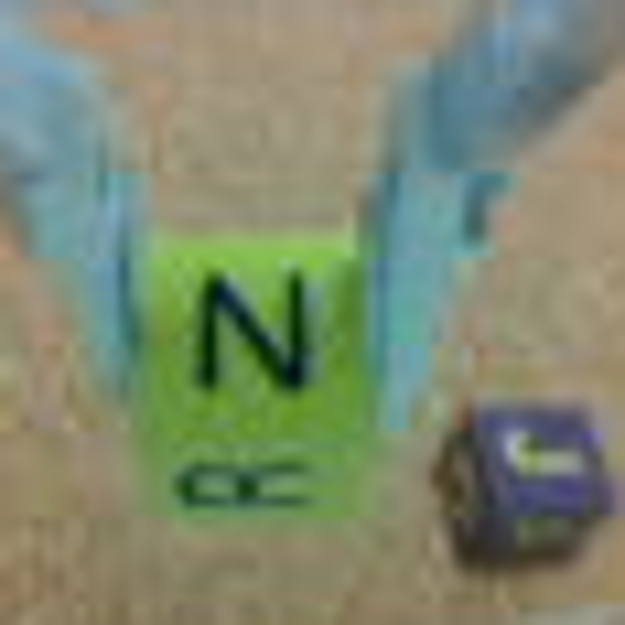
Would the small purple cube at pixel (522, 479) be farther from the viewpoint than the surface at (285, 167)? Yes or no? no
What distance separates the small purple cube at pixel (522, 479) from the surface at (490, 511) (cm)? 1.3 centimeters
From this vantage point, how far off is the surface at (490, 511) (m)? 0.327 meters
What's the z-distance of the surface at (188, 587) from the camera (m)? 0.326 meters
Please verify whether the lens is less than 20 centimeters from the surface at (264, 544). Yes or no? no
